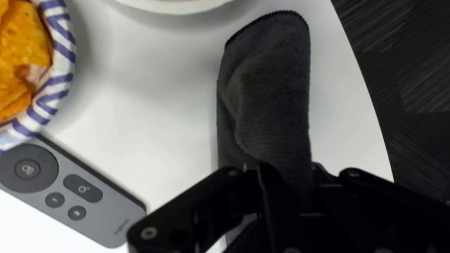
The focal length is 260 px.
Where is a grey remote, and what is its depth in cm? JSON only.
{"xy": [46, 177], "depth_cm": 19.9}
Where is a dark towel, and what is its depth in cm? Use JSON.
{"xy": [278, 84], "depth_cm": 12.5}
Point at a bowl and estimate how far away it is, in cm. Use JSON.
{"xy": [52, 78], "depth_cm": 15.9}
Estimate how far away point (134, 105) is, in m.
0.21
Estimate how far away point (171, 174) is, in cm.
23.4
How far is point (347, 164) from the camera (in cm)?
30.1
